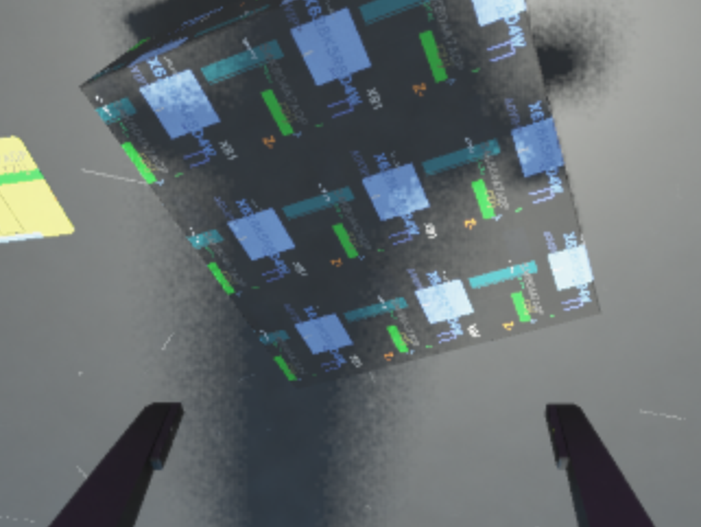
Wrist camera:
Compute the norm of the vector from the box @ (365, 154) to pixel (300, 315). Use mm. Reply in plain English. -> Around 86 millimeters.
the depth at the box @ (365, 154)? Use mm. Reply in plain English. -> Looks like 214 millimeters.
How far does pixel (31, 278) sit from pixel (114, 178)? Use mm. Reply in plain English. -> Around 90 millimeters.
